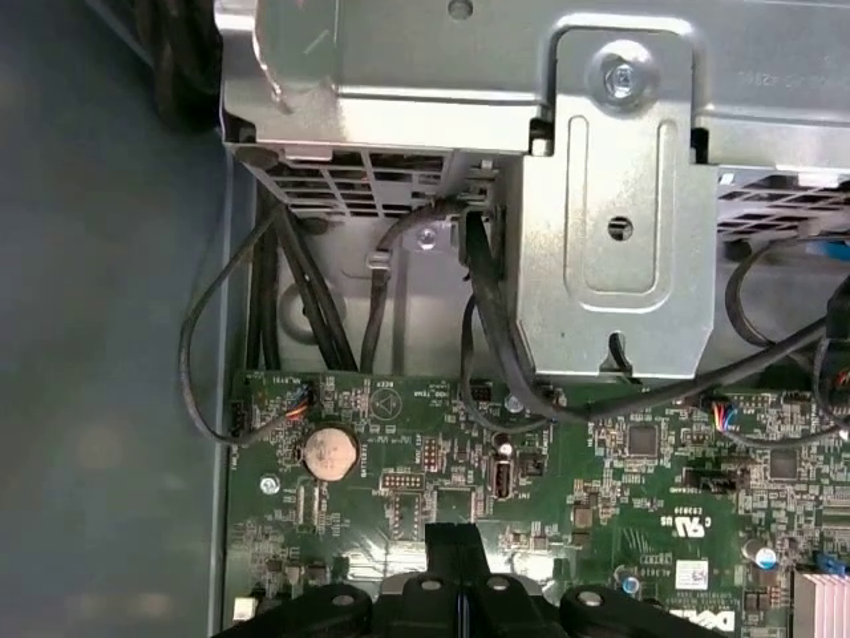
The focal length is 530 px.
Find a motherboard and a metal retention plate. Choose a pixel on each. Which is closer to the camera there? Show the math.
Motherboard: at (642, 504), depth ≈ 20.8 cm
Metal retention plate: at (618, 209), depth ≈ 12.6 cm
Comparison: 12.6 < 20.8
Closer: metal retention plate
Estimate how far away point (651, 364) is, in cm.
12.6
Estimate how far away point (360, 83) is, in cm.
12.6
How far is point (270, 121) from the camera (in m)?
0.127
